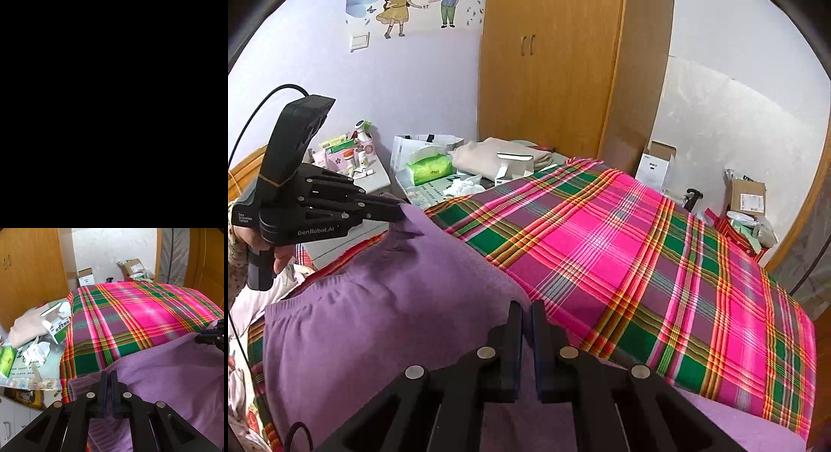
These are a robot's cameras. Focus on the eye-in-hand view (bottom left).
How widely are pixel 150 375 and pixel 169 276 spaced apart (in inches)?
77.63

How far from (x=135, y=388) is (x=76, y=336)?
0.481ft

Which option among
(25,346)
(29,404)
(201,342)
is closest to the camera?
(201,342)

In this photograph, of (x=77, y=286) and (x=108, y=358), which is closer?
(x=108, y=358)

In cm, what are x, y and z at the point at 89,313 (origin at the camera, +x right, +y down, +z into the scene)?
(-5.8, -7.0, 26.4)

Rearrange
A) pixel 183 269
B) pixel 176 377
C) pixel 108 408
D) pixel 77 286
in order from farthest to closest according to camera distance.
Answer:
1. pixel 183 269
2. pixel 77 286
3. pixel 176 377
4. pixel 108 408

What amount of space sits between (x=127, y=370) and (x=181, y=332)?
0.565ft

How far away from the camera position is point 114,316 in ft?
0.812

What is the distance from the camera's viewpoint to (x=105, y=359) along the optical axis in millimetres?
170

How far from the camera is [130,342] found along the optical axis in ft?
0.637

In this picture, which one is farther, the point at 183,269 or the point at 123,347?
the point at 183,269

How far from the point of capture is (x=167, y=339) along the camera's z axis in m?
0.197

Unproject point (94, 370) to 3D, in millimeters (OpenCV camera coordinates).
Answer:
(-27, 47, 157)

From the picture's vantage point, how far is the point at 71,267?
71.7cm

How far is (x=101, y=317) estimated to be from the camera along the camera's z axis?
249 millimetres

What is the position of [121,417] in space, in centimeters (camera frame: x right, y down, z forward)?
(0.7, 5.6, 6.2)

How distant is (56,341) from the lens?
1.153ft

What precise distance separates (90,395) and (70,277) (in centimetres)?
86.5

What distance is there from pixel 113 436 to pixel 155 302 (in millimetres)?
347

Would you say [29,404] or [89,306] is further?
[29,404]

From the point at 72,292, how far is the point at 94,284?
27.67 inches

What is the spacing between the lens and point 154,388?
0.122 meters

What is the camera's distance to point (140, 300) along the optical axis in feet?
1.021
